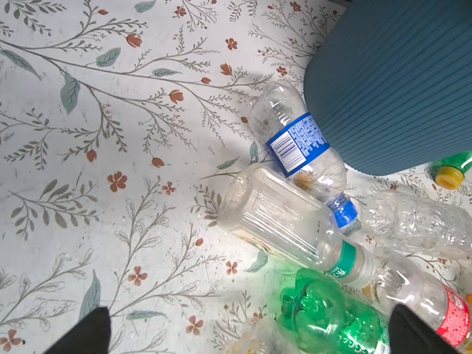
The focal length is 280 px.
**In a left-to-right scan of the image, is the green bottle @ (336, 327) met before or after the midpoint? Return JSON.**
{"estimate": "after"}

**Turning the picture 90 degrees anticlockwise into portrait, which half would hold the green bottle @ (336, 327), the bottom or top? Return JSON.**
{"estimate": "top"}

